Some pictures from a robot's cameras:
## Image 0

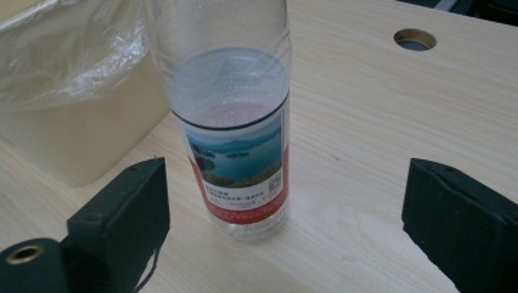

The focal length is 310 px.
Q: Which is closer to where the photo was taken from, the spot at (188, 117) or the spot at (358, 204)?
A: spot at (188, 117)
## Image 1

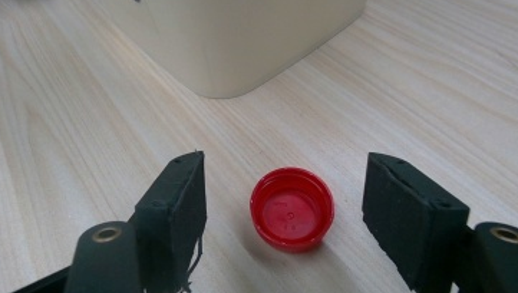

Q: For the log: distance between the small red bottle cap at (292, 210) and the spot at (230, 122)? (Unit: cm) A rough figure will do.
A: 6
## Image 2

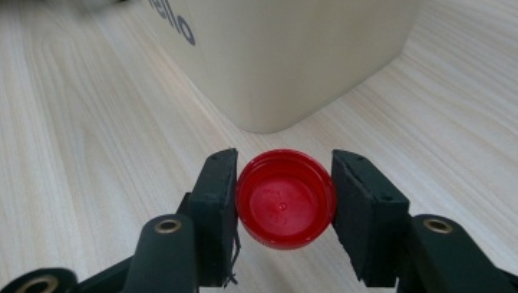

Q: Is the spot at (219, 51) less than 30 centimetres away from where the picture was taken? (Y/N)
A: Y.
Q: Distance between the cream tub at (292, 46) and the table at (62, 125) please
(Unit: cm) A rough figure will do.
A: 15
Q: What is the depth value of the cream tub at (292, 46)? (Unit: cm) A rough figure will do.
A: 13
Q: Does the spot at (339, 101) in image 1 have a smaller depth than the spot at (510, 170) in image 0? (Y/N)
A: Y.
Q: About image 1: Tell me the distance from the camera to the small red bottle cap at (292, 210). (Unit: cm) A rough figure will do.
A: 13
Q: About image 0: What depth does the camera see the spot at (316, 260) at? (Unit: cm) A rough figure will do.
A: 22
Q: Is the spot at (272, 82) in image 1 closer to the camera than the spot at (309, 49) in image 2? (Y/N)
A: N.
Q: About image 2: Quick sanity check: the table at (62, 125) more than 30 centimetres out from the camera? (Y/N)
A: N.
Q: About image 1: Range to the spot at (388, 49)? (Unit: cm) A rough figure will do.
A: 19
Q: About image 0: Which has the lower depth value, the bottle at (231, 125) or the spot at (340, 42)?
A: bottle at (231, 125)
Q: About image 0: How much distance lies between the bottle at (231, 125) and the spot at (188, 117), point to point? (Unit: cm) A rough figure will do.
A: 2
